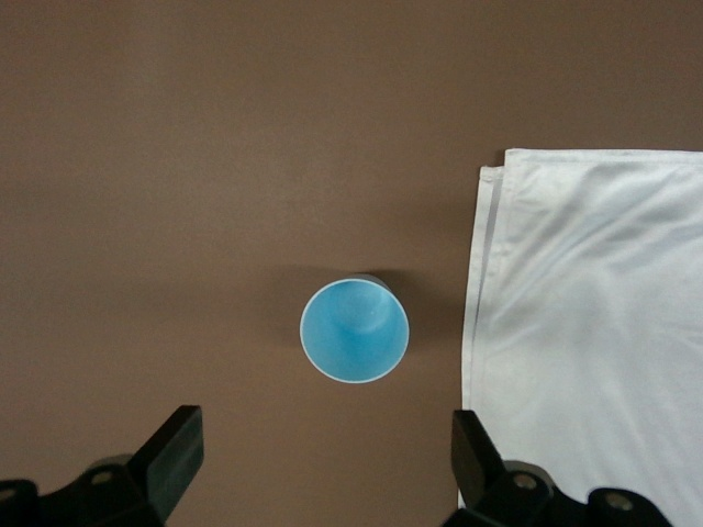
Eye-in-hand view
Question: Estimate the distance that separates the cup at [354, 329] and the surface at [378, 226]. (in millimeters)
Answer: approx. 95 mm

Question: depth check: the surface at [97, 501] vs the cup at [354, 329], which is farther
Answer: the cup at [354, 329]

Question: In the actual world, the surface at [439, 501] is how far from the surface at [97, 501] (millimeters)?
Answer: approx. 378 mm

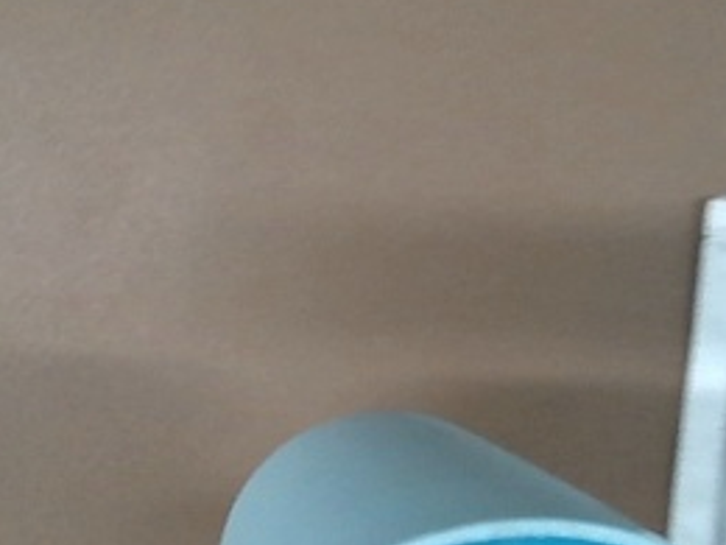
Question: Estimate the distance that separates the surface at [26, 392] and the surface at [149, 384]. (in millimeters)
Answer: approx. 32 mm

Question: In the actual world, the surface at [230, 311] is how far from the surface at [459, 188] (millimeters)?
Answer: approx. 66 mm

